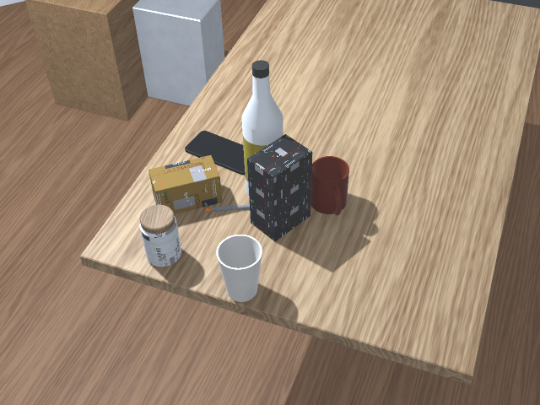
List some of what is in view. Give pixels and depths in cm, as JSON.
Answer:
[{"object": "cup", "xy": [240, 257], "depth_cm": 124.6}, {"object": "box", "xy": [279, 186], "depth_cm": 124.8}]

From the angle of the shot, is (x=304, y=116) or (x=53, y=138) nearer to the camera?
(x=304, y=116)

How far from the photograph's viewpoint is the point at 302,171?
1.276 meters

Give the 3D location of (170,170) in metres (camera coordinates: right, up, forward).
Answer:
(-0.194, 0.063, 1.377)

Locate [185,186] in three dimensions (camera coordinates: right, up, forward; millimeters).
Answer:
(-162, 31, 1352)

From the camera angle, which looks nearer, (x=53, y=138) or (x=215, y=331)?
(x=215, y=331)

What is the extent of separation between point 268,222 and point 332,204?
0.448 ft

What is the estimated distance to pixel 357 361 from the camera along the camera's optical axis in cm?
203.9

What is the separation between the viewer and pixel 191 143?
1531 mm

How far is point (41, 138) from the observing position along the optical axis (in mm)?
2753

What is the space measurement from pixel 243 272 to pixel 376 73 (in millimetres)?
749

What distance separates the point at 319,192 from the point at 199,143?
320 mm

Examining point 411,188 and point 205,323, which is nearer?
point 411,188

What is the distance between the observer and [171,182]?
1.352 metres

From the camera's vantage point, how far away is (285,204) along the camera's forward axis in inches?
50.97

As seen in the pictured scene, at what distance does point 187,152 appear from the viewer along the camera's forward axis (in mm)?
1518

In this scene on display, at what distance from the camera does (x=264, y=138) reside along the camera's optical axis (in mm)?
1296

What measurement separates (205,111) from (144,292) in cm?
81.8
